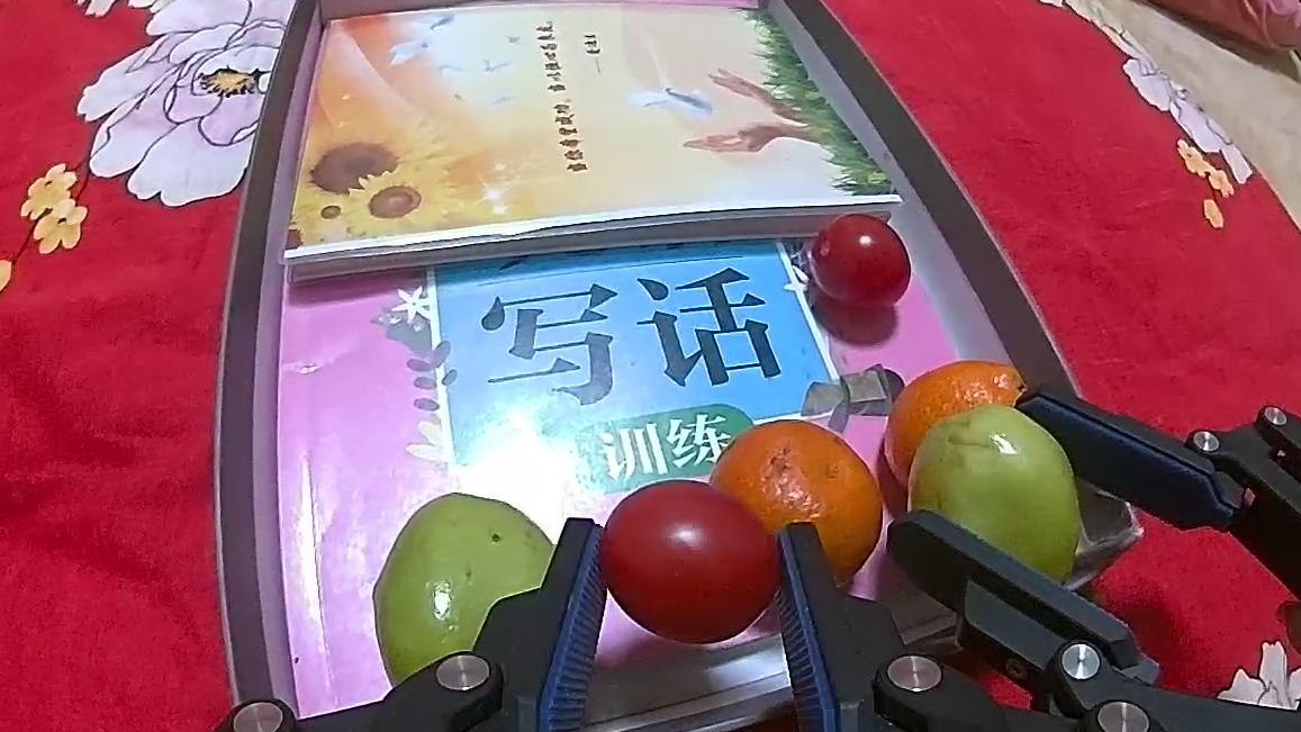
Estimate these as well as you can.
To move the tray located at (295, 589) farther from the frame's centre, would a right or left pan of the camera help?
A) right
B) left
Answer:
A
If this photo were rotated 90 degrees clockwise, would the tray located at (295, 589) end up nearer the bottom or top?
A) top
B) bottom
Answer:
A
